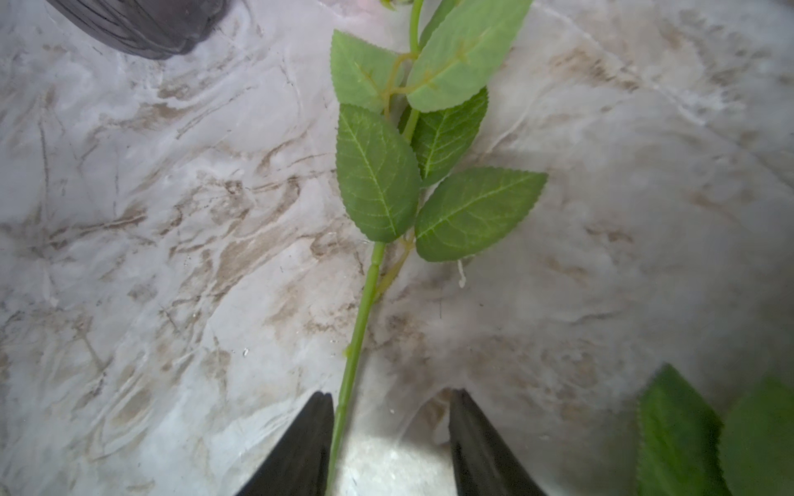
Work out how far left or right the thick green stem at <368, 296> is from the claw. Left by 1.1cm
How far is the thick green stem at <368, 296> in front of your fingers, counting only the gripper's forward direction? About 3.8cm
